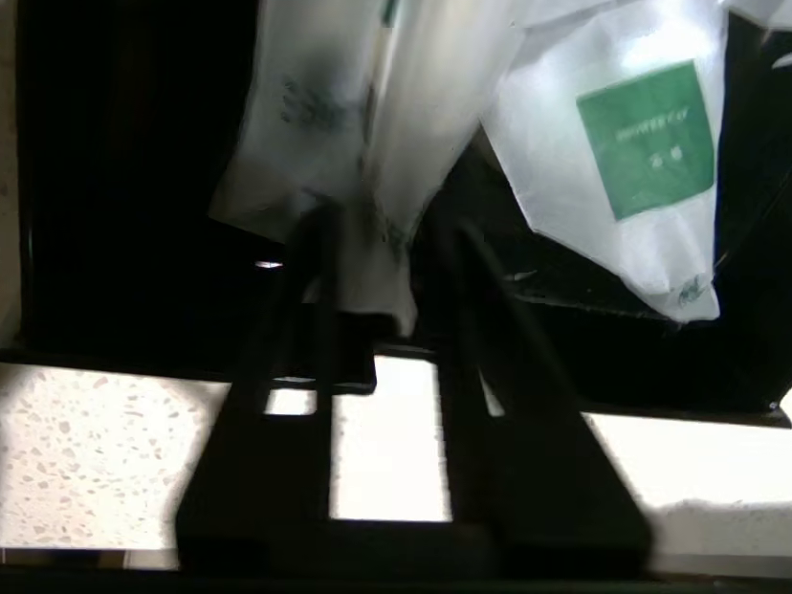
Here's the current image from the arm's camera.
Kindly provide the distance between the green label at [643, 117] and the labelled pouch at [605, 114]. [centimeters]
0.8
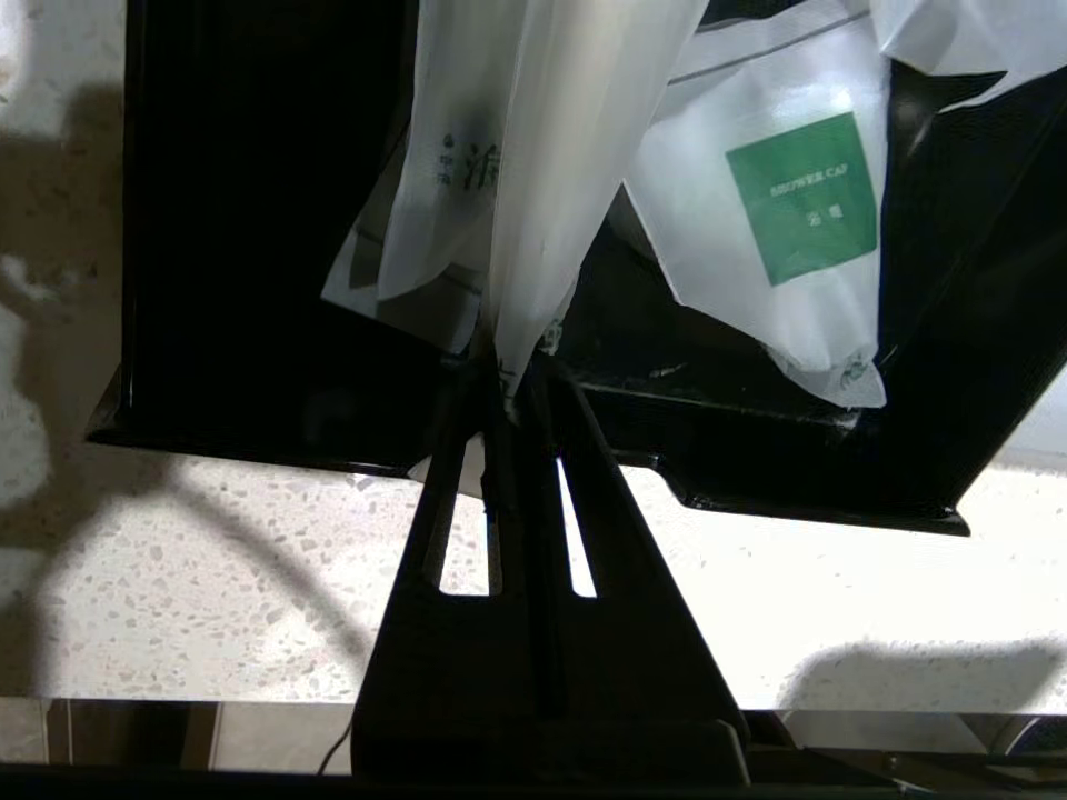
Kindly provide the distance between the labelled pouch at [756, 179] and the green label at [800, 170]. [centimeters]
0.9
